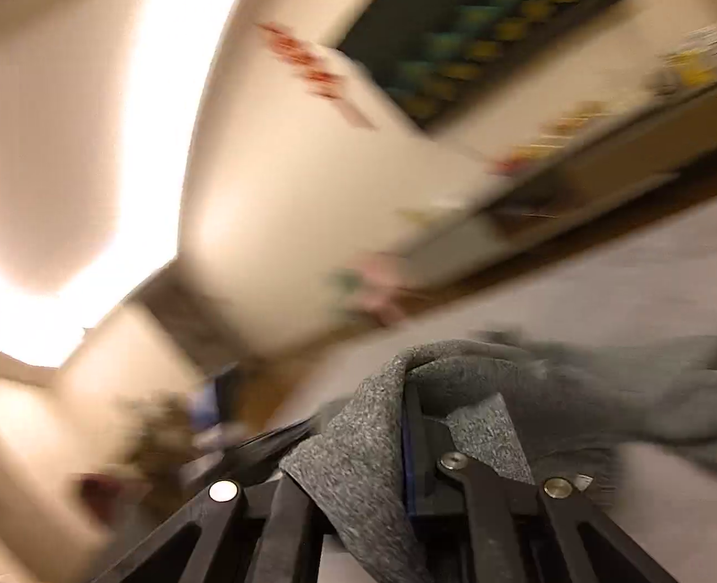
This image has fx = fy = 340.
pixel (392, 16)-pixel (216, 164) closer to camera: Pixel (392, 16).
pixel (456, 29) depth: 1.14 m.
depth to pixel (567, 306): 0.42 m.
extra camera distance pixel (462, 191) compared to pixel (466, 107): 0.32 m.
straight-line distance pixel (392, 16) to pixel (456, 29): 0.32 m.
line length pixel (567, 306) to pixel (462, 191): 1.50 m.
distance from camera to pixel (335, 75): 1.68 m.
